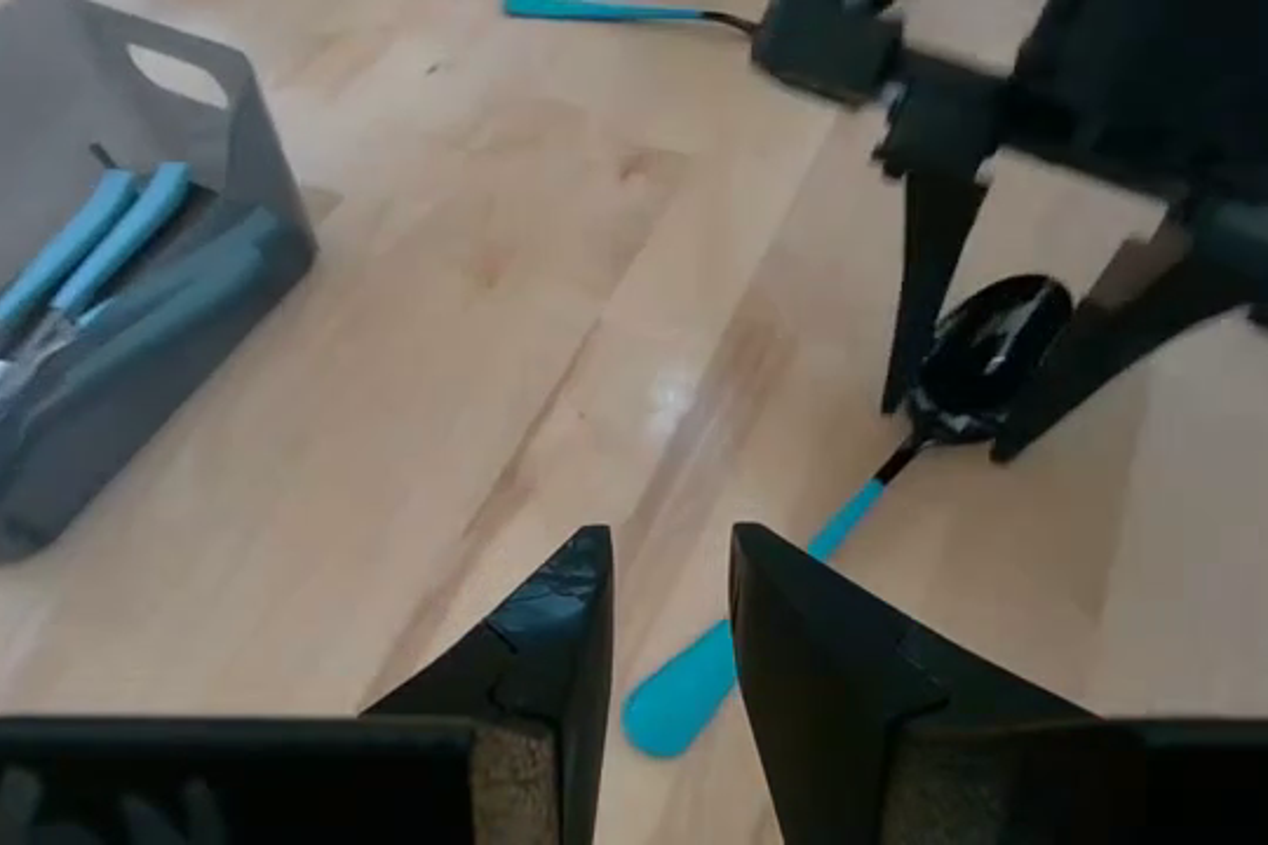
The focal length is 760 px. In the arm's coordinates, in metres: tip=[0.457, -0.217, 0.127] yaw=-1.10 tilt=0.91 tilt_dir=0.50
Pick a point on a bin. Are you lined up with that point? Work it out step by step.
Bin: pixel (92, 409)
Spot straight below the gripper: (642, 729)
Error right in the picture: about -0.204 m
Error up in the picture: about 0.117 m
Picture right, in the arm's axes = (cos(yaw), sin(yaw)) = (cos(-1.10), sin(-1.10)) = (0.454, -0.891)
Picture up, in the arm's axes = (-sin(yaw), cos(yaw)) = (0.891, 0.454)
Move = error right * picture right + error up * picture up = -0.204 * (0.454, -0.891) + 0.117 * (0.891, 0.454) = (0.012, 0.235) m
Goal = tip + move = (0.457, -0.217) + (0.012, 0.235) = (0.469, 0.018) m
Length of the move = sqrt(0.012^2 + 0.235^2) = 0.235 m
Lined up (within 0.02 m)? 0.235 >= 0.02, so no
